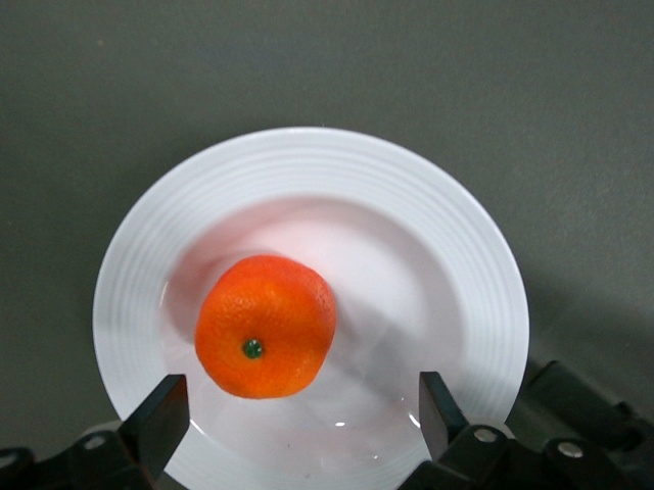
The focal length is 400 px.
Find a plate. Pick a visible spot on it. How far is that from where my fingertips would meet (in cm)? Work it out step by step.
Where the fingertips would meet: at (305, 399), depth ≈ 16.4 cm
Plate: at (416, 262), depth ≈ 20.2 cm
Ahead = object depth - fingertip depth = 20.2 - 16.4 = 3.8 cm
Right of the fingertips ≈ 5.4 cm
Down from the fingertips ≈ -5.5 cm
Straight-line distance = sqrt(ahead^2 + right^2 + down^2) = sqrt(3.8^2 + 5.4^2 + (-5.5)^2) = 8.6 cm
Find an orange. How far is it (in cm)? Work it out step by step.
Position in the image: (267, 322)
Edge pixels: (236, 395), (294, 261)
Size in pixels = sqrt((294 - 236)^2 + (395 - 261)^2) = 146 px
Actual size ≈ 6.9 cm
Depth = focal length * actual size / size in pixels = 400 * 6.9 / 146 = 18.9 cm
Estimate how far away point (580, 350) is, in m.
0.230
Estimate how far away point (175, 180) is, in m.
0.181
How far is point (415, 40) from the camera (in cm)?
19.5
